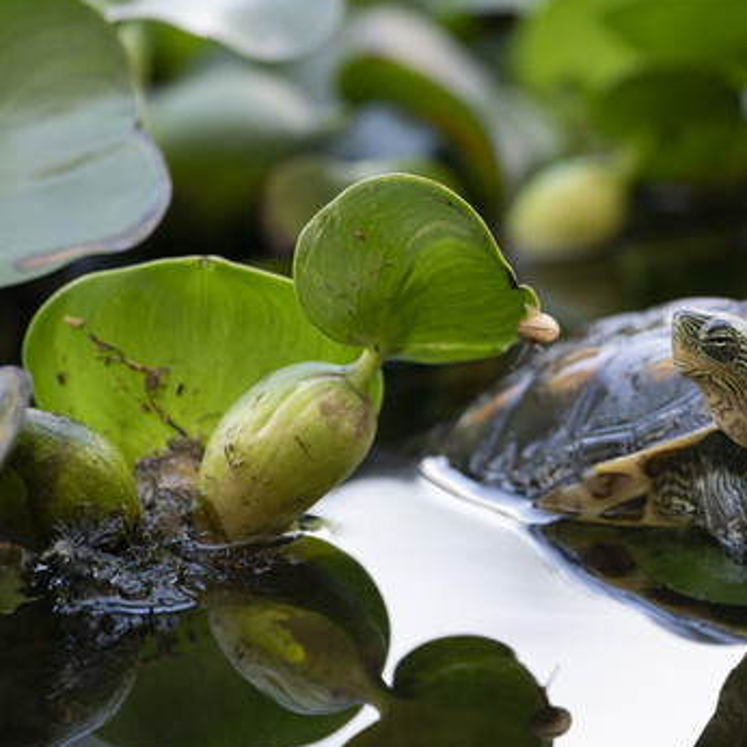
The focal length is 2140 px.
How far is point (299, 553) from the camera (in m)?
0.52
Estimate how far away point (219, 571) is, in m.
0.50
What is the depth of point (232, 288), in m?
0.52
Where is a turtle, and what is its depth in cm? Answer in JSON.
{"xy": [715, 424], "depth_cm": 52.6}
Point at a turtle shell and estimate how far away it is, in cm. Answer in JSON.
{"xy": [620, 406], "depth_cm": 55.0}
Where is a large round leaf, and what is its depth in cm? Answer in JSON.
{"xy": [167, 348], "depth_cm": 52.1}
